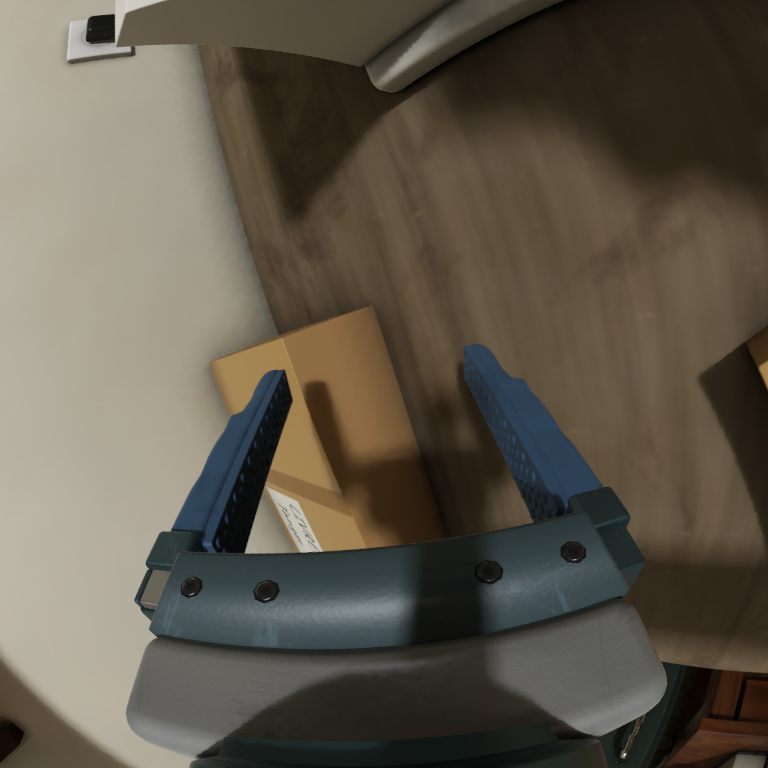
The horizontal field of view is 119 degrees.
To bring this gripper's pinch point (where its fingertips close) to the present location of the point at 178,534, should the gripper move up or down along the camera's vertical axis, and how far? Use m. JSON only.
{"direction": "down", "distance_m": 0.041}

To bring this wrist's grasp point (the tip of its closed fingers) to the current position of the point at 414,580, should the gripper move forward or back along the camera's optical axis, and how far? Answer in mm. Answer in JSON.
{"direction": "back", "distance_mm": 115}

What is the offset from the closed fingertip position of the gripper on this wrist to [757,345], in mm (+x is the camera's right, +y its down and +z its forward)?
(157, -11, -72)

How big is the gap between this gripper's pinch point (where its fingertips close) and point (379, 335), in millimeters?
106

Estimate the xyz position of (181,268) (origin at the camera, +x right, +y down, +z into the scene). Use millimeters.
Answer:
(-204, -116, 322)

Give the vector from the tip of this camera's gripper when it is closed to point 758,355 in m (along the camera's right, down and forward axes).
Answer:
(0.149, -0.006, -0.077)

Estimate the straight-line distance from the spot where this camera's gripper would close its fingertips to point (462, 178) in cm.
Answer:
11.8

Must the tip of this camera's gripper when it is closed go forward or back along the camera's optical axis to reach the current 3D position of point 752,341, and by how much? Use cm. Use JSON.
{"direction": "back", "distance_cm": 6.6}

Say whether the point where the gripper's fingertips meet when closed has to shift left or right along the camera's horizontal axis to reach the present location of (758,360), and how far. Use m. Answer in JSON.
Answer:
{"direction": "right", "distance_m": 0.146}

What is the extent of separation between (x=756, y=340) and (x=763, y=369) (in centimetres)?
2.7

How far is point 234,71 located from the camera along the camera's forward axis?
10.42 inches

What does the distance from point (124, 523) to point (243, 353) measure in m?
0.208

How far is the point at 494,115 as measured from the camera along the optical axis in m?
0.149

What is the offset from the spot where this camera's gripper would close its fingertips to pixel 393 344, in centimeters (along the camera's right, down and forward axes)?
(1.1, -2.4, 10.0)

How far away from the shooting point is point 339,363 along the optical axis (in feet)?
0.802

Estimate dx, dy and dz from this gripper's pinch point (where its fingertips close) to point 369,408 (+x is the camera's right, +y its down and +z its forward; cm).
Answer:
(-0.6, 2.2, 9.2)

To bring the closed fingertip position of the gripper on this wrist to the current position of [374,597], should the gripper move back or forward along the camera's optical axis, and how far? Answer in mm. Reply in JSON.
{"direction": "back", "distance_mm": 117}

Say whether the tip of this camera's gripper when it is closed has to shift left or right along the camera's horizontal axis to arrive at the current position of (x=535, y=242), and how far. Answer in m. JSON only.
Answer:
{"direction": "right", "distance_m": 0.081}

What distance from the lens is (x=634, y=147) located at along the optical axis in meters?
0.113
